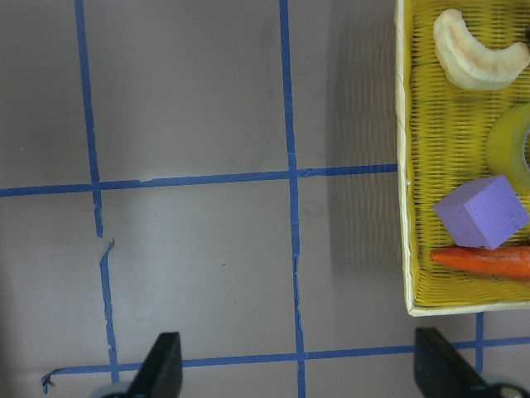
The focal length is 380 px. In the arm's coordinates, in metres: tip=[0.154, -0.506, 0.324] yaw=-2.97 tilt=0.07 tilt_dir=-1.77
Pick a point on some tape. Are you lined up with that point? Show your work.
Tape: at (510, 130)
Spot straight below the gripper: (272, 235)
Offset right in the image ≈ 0.267 m
Offset up in the image ≈ 0.118 m
Image right, in the arm's axes = (cos(yaw), sin(yaw)) = (cos(-2.97), sin(-2.97)) = (-0.985, -0.171)
Image up, in the arm's axes = (-sin(yaw), cos(yaw)) = (0.171, -0.985)
Move = offset right × image right + offset up × image up = 0.267 × (-0.985, -0.171) + 0.118 × (0.171, -0.985) = (-0.243, -0.162) m
Goal = tip + move = (0.154, -0.506) + (-0.243, -0.162) = (-0.089, -0.668) m
Distance to move = √((-0.243)² + (-0.162)²) = 0.292 m
Lined up (within 0.02 m)? 0.292 ≥ 0.02, so no
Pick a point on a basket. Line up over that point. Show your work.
Basket: at (445, 120)
Spot straight below the gripper: (272, 235)
Offset right in the image ≈ 0.212 m
Offset up in the image ≈ 0.137 m
Image right, in the arm's axes = (cos(yaw), sin(yaw)) = (cos(-2.97), sin(-2.97)) = (-0.985, -0.171)
Image up, in the arm's axes = (-sin(yaw), cos(yaw)) = (0.171, -0.985)
Move = offset right × image right + offset up × image up = 0.212 × (-0.985, -0.171) + 0.137 × (0.171, -0.985) = (-0.185, -0.171) m
Goal = tip + move = (0.154, -0.506) + (-0.185, -0.171) = (-0.031, -0.677) m
Distance to move = √((-0.185)² + (-0.171)²) = 0.252 m
Lined up already (within 0.02 m)? 0.252 ≥ 0.02, so no
